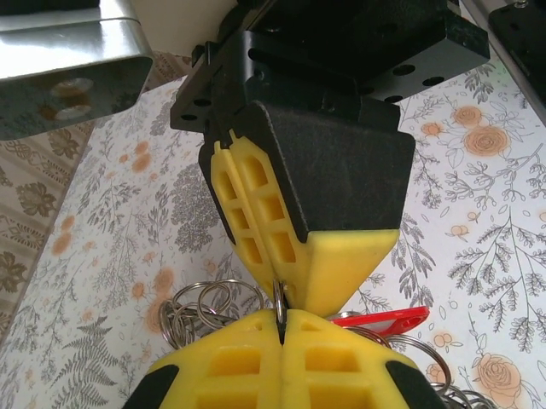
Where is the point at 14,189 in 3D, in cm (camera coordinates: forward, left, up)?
(56.3, 44.7, 2.7)

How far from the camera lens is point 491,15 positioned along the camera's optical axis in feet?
1.347

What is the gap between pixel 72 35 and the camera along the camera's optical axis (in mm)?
69

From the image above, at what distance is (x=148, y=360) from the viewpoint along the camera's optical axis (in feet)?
1.177

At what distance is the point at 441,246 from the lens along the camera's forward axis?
301mm

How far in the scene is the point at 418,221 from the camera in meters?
0.322

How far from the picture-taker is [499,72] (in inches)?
14.74

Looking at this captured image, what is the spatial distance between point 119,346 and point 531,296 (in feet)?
1.352

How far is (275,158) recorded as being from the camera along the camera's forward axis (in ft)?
0.278

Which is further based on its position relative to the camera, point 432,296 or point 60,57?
point 432,296

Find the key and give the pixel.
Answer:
[384, 319]

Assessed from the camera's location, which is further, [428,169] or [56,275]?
[56,275]

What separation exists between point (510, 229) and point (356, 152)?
0.265 m

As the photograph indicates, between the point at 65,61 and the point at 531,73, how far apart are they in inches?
17.26

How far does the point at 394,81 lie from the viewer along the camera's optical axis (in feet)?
0.350

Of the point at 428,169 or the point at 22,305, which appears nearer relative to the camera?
the point at 428,169

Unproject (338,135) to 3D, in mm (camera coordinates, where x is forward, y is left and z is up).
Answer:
(92, -17, 19)

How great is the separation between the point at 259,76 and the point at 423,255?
268 mm
